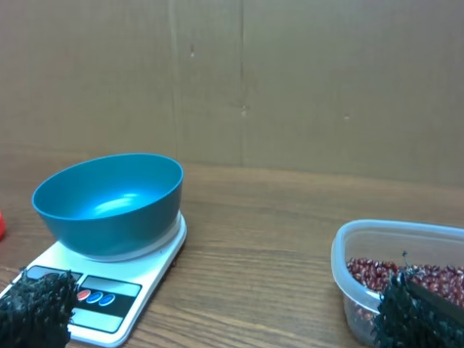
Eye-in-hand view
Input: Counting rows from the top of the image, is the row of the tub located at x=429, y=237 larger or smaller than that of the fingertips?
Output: The row number is smaller for the tub located at x=429, y=237.
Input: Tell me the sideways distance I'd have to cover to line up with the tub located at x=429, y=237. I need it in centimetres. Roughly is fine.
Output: From here, 20 cm to the right.
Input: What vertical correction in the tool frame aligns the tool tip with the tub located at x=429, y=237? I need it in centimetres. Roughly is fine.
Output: For the arm to point straight at the tub located at x=429, y=237, its up/down shift in the end effector's frame is 12 cm down.
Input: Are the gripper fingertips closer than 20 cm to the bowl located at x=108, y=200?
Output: nope
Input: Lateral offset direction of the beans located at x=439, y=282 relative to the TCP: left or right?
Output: Hmm, right.
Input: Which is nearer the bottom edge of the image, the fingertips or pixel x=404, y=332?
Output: Pixel x=404, y=332 is closer to the bottom edge than the fingertips.
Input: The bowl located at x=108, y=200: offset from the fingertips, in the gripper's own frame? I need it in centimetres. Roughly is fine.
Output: The hand-frame displacement from the fingertips to the bowl located at x=108, y=200 is 17 cm to the left, 14 cm down and 31 cm forward.
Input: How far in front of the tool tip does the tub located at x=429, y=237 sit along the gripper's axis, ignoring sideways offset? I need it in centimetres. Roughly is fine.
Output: 19 cm more.
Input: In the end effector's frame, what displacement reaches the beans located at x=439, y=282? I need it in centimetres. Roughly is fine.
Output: You'd move 19 cm to the right, 14 cm down and 15 cm forward.
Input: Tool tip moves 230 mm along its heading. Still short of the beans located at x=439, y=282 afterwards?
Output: nope
